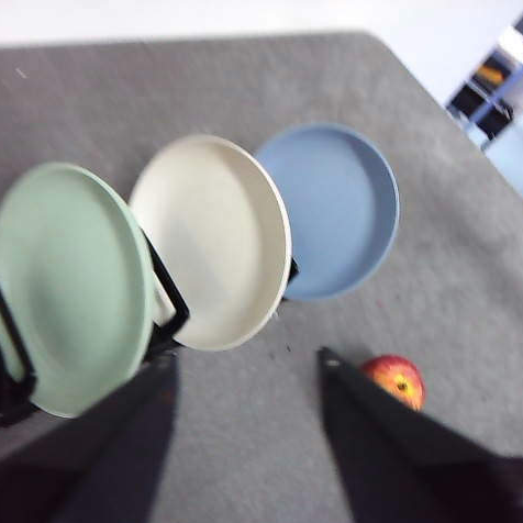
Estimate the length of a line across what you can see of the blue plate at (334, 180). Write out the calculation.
Actual span ≈ 18.5 cm
Edge pixels: (316, 124), (350, 287)
Span in the image = √((350 − 316)² + (287 − 124)²) = 167 px
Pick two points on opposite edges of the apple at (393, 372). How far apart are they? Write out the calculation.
Actual span ≈ 6.5 cm
Edge pixels: (373, 358), (424, 394)
Span in the image = √((424 − 373)² + (394 − 358)²) = 62 px
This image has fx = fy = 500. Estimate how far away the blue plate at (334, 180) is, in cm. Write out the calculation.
Depth = focal length × actual span / span in the image = 500 × 18.5 / 167 = 55.4 cm
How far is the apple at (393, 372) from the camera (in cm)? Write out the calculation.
Depth = focal length × actual span / span in the image = 500 × 6.5 / 62 = 52.4 cm
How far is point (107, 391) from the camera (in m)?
0.380
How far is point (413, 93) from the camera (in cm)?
101.2
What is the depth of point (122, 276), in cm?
39.4
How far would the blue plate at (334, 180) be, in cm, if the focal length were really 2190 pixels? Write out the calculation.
Depth = focal length × actual span / span in the image = 2190 × 18.5 / 167 = 242.6 cm
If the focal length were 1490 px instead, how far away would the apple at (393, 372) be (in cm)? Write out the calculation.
Depth = focal length × actual span / span in the image = 1490 × 6.5 / 62 = 156.2 cm
